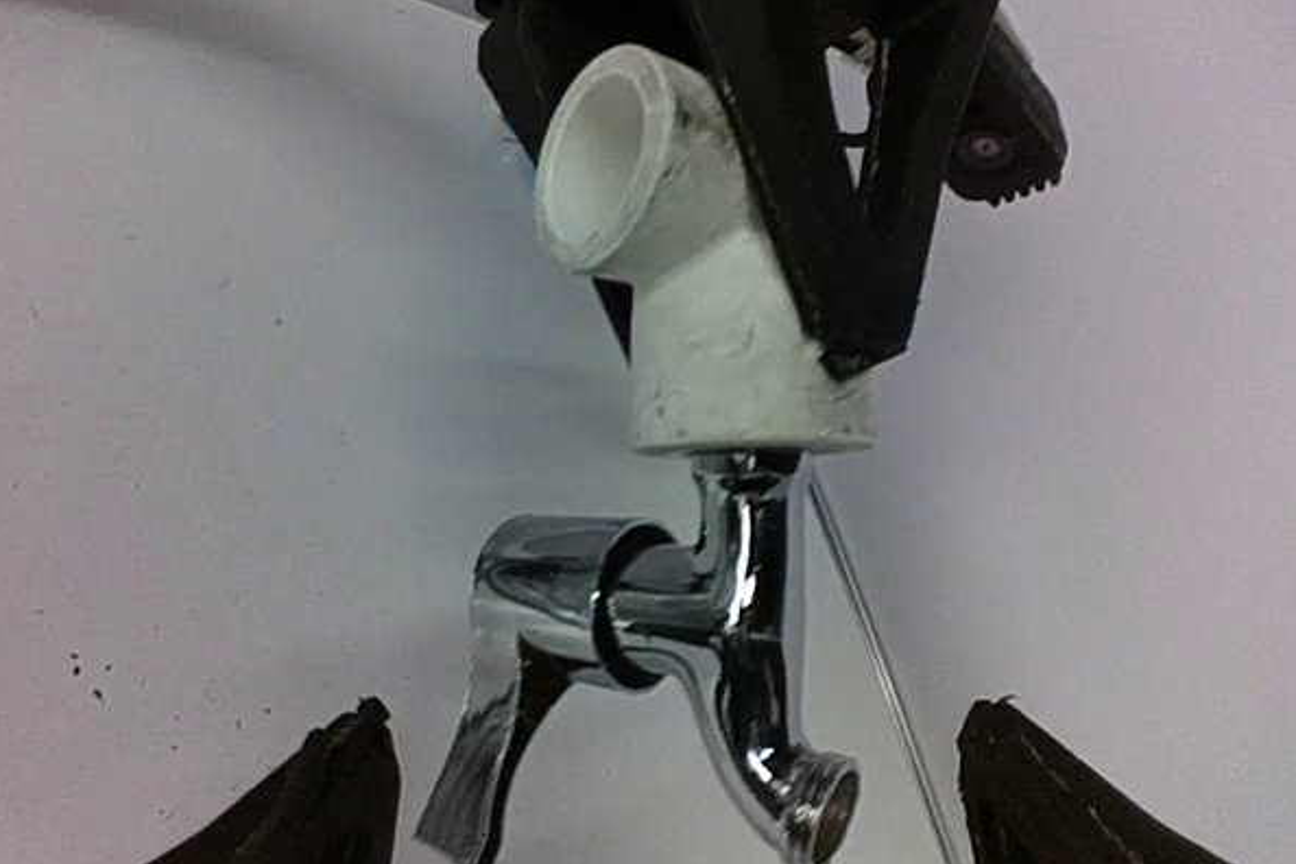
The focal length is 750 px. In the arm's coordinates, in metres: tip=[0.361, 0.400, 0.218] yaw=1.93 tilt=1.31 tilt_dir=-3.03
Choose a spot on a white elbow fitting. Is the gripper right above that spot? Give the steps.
White elbow fitting: pixel (649, 206)
Spot straight below the gripper: (282, 833)
Gap right in the image ≈ -0.036 m, ignoring height (the point only appears right of the landing spot because of the viewpoint)
Gap up in the image ≈ 0.055 m
Image right, in the arm's axes = (cos(yaw), sin(yaw)) = (cos(1.93), sin(1.93)) = (-0.352, 0.936)
Image up, in the arm's axes = (-sin(yaw), cos(yaw)) = (-0.936, -0.352)
Move = gap right × image right + gap up × image up = -0.036 × (-0.352, 0.936) + 0.055 × (-0.936, -0.352) = (-0.039, -0.053) m
New position = tip + move = (0.361, 0.400) + (-0.039, -0.053) = (0.322, 0.347) m
Distance to move = √((-0.039)² + (-0.053)²) = 0.066 m
Lined up (within 0.02 m)? 0.066 ≥ 0.02, so no
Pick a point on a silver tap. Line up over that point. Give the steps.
Silver tap: pixel (581, 598)
Spot straight below the gripper: (282, 833)
Gap right in the image ≈ -0.012 m, ignoring height (the point only appears right of the landing spot because of the viewpoint)
Gap up in the image ≈ 0.024 m
Image right, in the arm's axes = (cos(yaw), sin(yaw)) = (cos(1.93), sin(1.93)) = (-0.352, 0.936)
Image up, in the arm's axes = (-sin(yaw), cos(yaw)) = (-0.936, -0.352)
Move = gap right × image right + gap up × image up = -0.012 × (-0.352, 0.936) + 0.024 × (-0.936, -0.352) = (-0.018, -0.020) m
New position = tip + move = (0.361, 0.400) + (-0.018, -0.020) = (0.343, 0.380) m
Distance to move = √((-0.018)² + (-0.020)²) = 0.027 m
Lined up already (within 0.02 m)? 0.027 ≥ 0.02, so no
